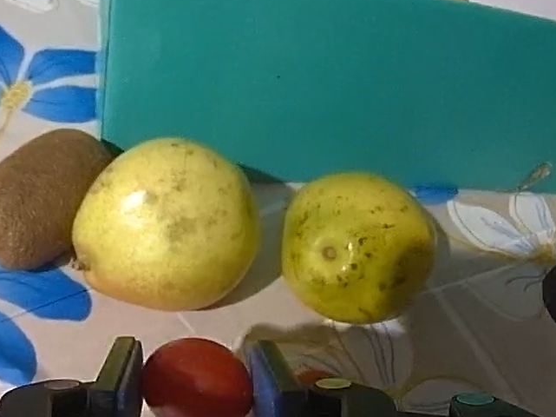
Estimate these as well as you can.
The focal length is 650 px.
Prompt: For a two-finger grasp, how wide is the large yellow fruit at (168, 219), in centimeters? Return JSON.
Response: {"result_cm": 6.3}

Prompt: distance the teal cardboard box at (250, 39) and the kiwi at (23, 208)
Use centimeters. Return JSON.
Response: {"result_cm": 10.6}

